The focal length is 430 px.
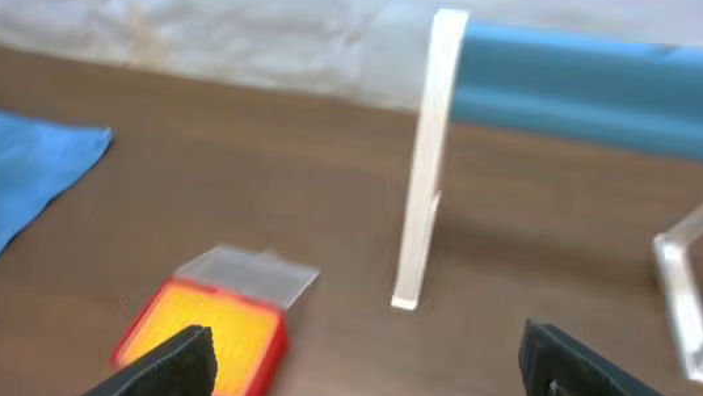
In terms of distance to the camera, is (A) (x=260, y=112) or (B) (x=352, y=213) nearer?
(B) (x=352, y=213)

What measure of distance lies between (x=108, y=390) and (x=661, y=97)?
1.115ft

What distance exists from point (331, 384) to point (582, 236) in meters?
0.345

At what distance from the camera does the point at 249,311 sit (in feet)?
1.313

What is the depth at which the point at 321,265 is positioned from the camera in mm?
499

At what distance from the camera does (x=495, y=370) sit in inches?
16.12

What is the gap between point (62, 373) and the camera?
16.74 inches

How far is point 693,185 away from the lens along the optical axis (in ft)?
1.845

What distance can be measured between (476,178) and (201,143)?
40.7cm

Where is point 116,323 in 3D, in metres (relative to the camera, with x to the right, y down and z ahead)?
(-0.247, 0.132, 0.459)

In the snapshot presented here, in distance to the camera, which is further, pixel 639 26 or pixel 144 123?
pixel 144 123

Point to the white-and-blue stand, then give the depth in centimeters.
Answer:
[596, 91], 29.0 centimeters

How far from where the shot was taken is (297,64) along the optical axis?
2.276ft

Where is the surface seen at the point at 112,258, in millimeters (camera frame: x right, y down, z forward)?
(-282, 72, 516)

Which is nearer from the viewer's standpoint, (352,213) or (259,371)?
(259,371)

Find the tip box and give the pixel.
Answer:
[247,342]

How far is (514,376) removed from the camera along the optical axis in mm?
405

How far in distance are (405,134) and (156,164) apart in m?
0.367

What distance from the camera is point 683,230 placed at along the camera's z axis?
1.471 ft
